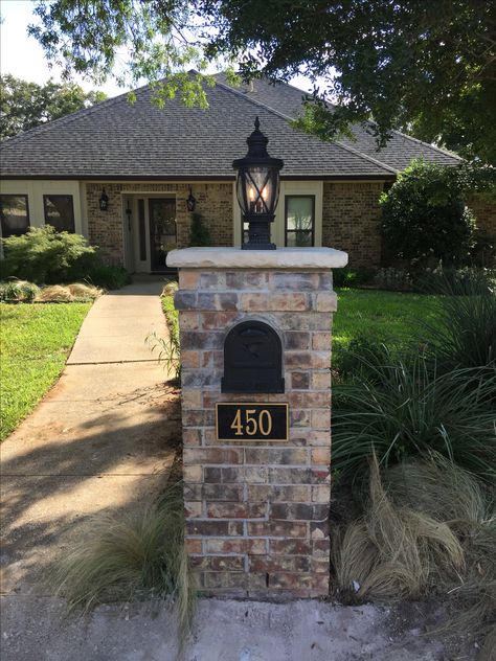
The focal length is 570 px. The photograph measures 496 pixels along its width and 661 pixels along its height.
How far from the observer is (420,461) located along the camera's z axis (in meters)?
3.33

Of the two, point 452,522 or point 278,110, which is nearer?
point 452,522

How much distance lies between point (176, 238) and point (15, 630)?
14883 millimetres

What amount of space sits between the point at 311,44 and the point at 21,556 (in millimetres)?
4289

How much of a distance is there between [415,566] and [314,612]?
520mm

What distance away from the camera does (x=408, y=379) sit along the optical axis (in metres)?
3.96

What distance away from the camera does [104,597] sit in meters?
2.70

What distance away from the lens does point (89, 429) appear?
5117 mm

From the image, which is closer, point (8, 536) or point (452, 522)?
point (452, 522)

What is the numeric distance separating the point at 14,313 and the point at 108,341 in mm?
2948

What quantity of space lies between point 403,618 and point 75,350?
20.6 ft

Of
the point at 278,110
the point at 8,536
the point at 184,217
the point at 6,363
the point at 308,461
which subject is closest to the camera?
the point at 308,461

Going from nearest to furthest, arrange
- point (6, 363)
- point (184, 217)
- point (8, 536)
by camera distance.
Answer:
point (8, 536) → point (6, 363) → point (184, 217)

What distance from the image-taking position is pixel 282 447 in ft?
8.56

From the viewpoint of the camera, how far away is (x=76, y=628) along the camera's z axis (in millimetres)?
2564

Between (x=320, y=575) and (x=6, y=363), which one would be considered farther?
(x=6, y=363)

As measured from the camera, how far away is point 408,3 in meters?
4.19

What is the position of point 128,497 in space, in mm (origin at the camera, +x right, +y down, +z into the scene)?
(-793, 1105, 3789)

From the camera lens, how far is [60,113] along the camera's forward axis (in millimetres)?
38062

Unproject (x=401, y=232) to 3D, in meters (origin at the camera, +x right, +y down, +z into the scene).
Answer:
(3.85, -2.46, 14.37)

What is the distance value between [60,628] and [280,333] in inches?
65.2

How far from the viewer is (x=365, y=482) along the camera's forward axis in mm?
3293

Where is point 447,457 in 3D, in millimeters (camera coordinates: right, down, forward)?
(1175, 749, 3375)
